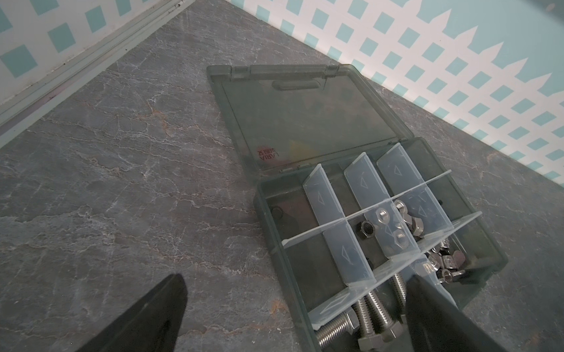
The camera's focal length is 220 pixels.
the screws located at column 366, row 313 distance from lens = 0.238 meters.
the spot at column 297, row 28 compared to the spot at column 39, row 28, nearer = The spot at column 39, row 28.
estimated depth of the spot at column 92, row 86 = 0.278 meters.
depth at the spot at column 516, row 173 = 0.488 meters.
the spot at column 376, row 13 z distance from camera = 0.414 meters.
